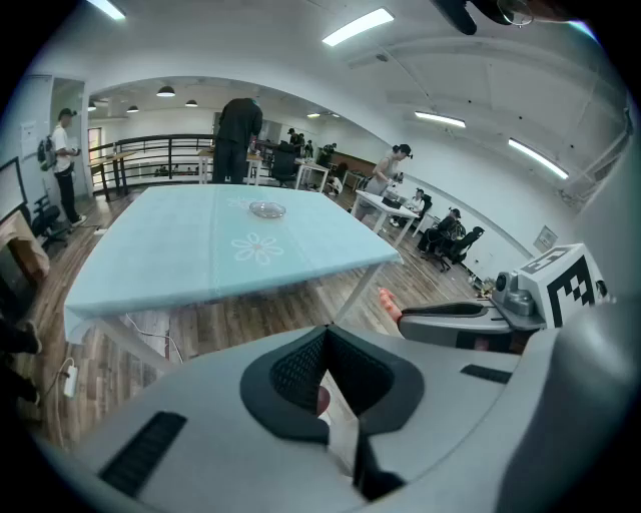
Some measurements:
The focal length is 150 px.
depth reading for the white flower at pixel (259, 247) (cm) ... 44.2
